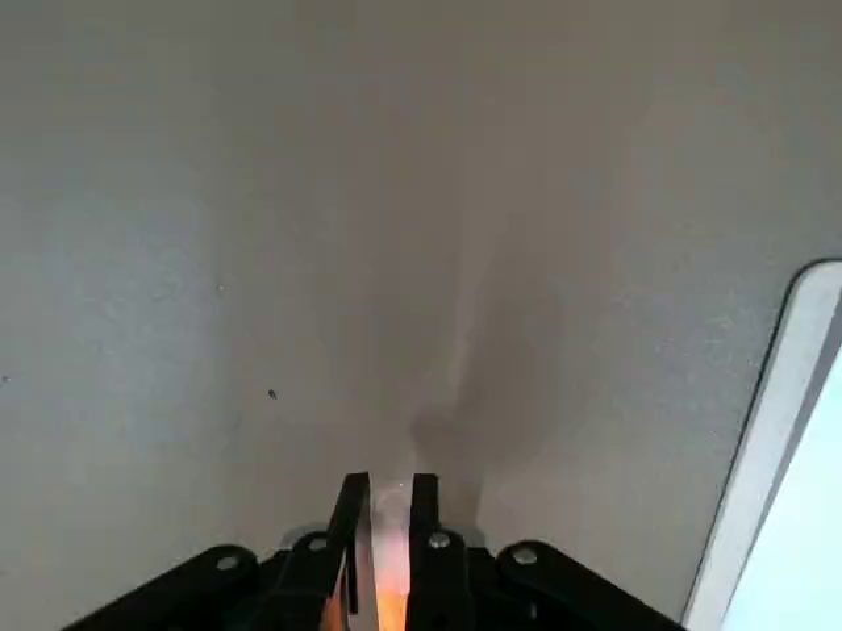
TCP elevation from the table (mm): 20
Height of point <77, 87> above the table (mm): 0
